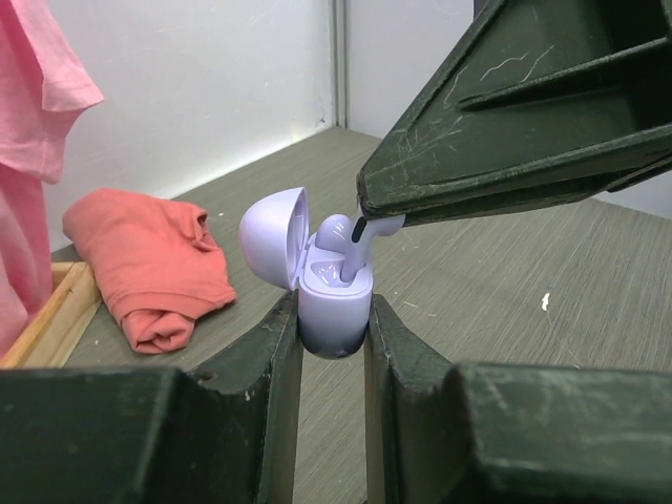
Prompt: In three-dimensional space, how far apart are the surface at (335,390) and the surface at (354,331)? Report lengths in cm.
Response: 28.1 cm

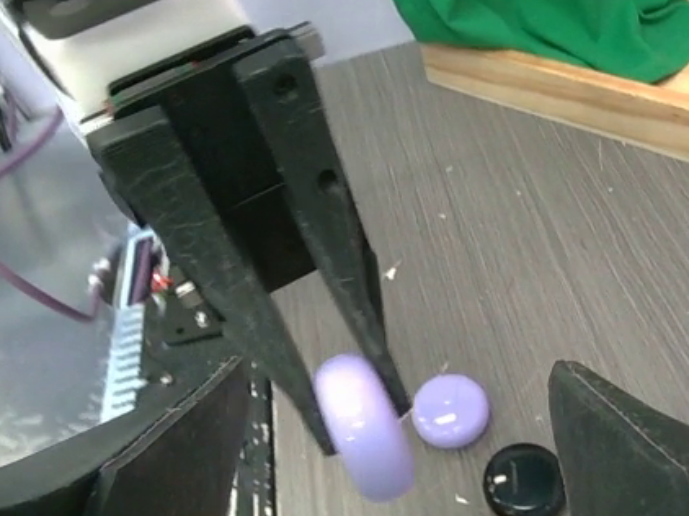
Prompt: In three-dimensional space, how far apart are the surface at (35,18) and the surface at (333,461)? Report lengths in cm.
Response: 31.3 cm

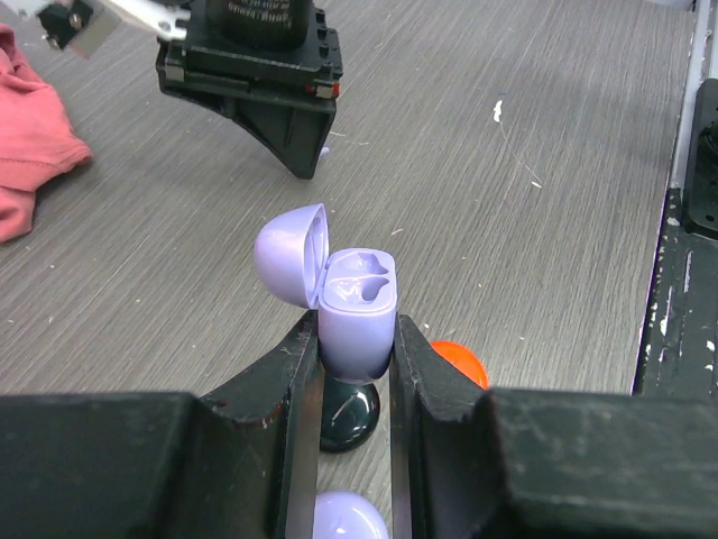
Prompt: In three-dimensional space, how far apart are the surface at (452,219) and the surface at (452,383)? Report lengths in cm.
Response: 25.4 cm

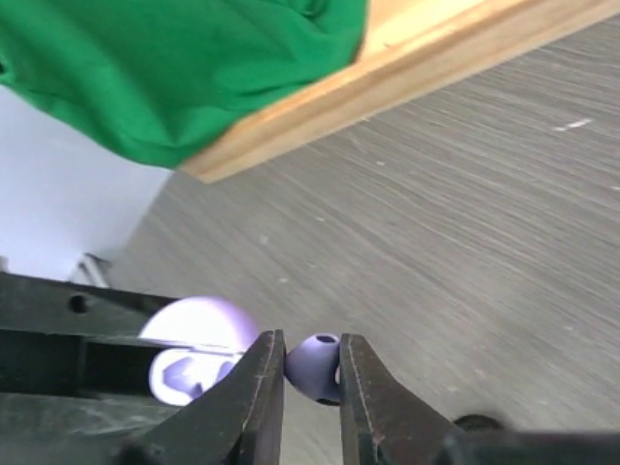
Prompt: In three-dimensional space, how far apart are the surface at (31,136) and the surface at (307,195)? Report lengths in cm.
Response: 33.7 cm

